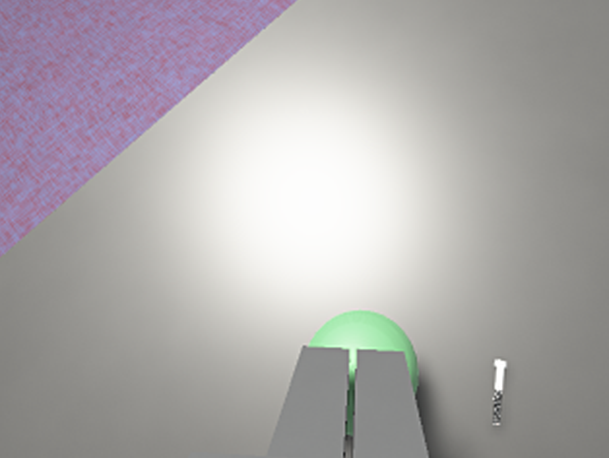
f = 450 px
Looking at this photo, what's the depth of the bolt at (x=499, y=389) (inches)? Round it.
Roughly 6 inches.
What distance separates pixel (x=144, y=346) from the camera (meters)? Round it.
The depth is 0.20 meters.
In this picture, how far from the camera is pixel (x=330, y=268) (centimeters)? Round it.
Roughly 19 centimeters from the viewpoint.
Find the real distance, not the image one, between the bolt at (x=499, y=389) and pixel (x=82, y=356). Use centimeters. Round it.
Close to 17 centimeters.
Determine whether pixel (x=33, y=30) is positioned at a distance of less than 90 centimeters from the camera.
no
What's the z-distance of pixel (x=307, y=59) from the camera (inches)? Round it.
Its depth is about 9 inches.
